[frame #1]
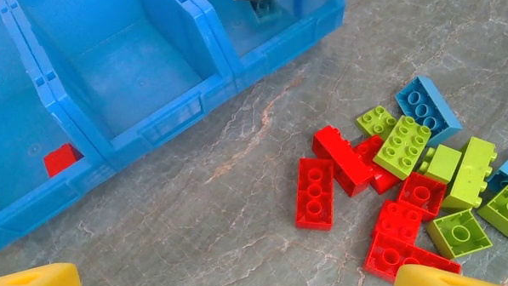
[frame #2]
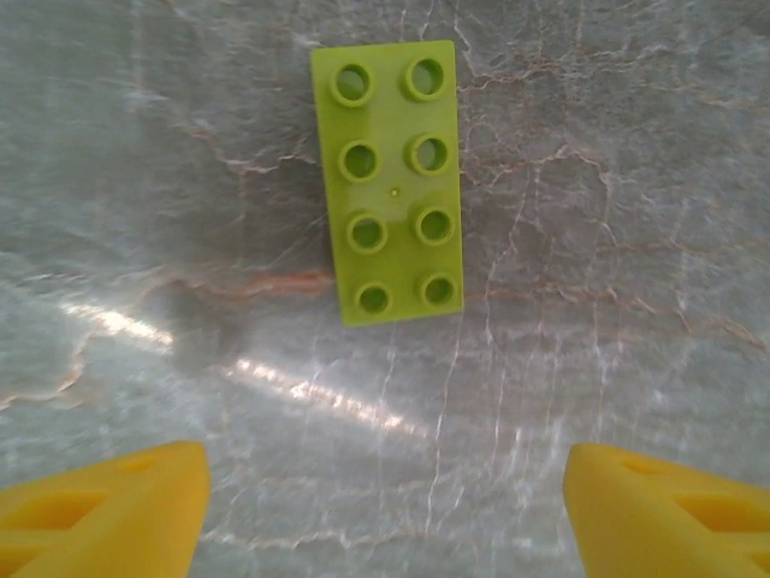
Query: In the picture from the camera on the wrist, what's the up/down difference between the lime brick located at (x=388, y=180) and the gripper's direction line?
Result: 47 mm up
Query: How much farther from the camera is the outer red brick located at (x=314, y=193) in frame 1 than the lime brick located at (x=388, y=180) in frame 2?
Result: 202 mm
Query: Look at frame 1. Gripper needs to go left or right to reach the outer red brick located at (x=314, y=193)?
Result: right
